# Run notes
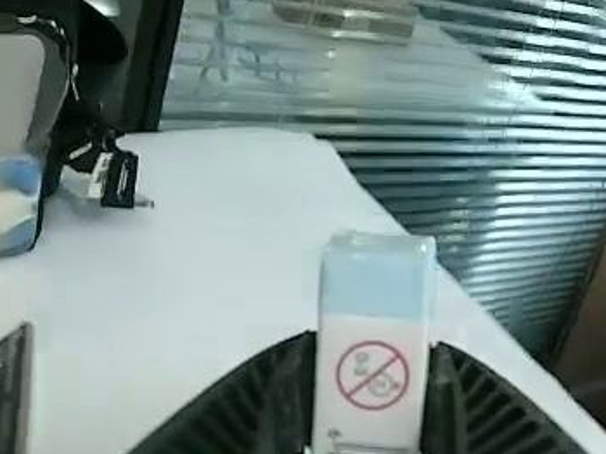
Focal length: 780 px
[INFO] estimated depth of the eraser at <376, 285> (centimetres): 12.4
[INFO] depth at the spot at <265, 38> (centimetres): 78.4
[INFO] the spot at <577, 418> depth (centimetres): 54.3
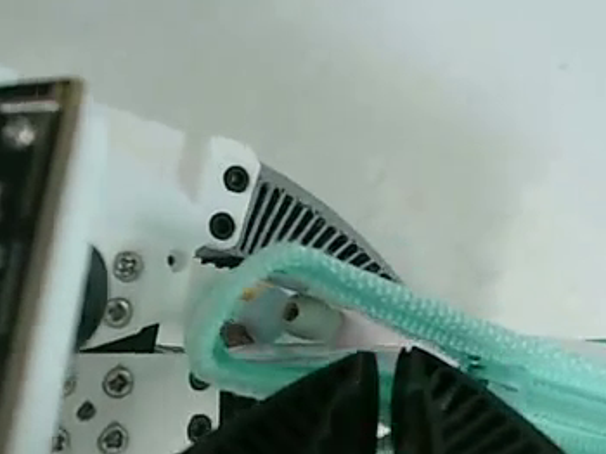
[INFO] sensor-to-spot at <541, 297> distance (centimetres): 33.2
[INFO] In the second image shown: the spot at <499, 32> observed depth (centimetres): 35.1
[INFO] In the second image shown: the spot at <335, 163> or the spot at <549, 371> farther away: spot at <335, 163>
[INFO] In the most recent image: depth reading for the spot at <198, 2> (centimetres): 33.6
